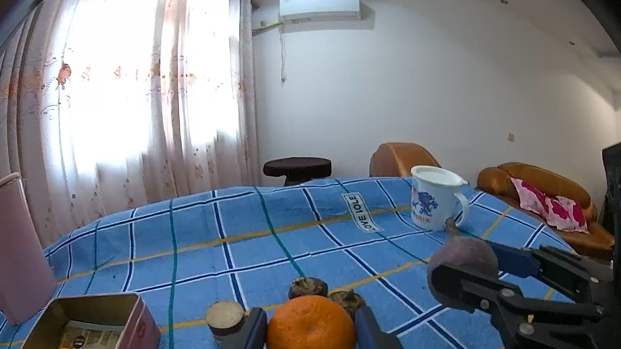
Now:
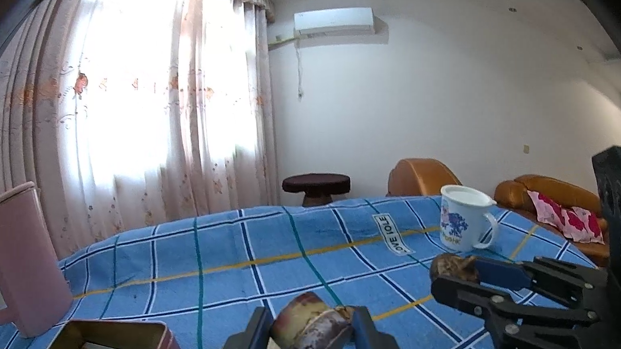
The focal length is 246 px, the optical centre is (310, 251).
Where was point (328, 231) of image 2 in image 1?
[297, 209]
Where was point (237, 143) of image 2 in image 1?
[219, 128]
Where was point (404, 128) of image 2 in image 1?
[387, 113]
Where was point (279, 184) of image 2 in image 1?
[260, 168]
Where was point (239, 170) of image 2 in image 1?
[220, 154]
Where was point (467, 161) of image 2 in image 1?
[450, 147]
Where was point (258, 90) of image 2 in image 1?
[241, 75]
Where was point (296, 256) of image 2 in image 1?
[265, 234]
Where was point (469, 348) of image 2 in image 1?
[430, 320]
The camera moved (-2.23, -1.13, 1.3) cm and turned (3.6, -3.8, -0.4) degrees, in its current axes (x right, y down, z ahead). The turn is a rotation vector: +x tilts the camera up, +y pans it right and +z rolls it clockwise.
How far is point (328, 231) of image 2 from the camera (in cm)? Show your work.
Match in image 1: (297, 209)
Lens distortion: small
Corrected for the turn = (297, 209) rotated by (-3.6, 3.8, 0.4) degrees = (314, 225)
Parallax in x = 314 - 328 = -14 px
Pixels from centre = 314 - 310 = 4 px
Depth = (focal length · move right - pixels from centre · move ahead) / parallax = (246 · (-2.23) - 4 · 1.3) / (-14) = (-548.58 - 5.2) / (-14) = -553.78 / (-14) = 39.6 cm
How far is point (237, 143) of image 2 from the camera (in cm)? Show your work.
Match in image 1: (219, 128)
Lens distortion: too large to triangulate
Depth by eye ≈ 183.7 cm
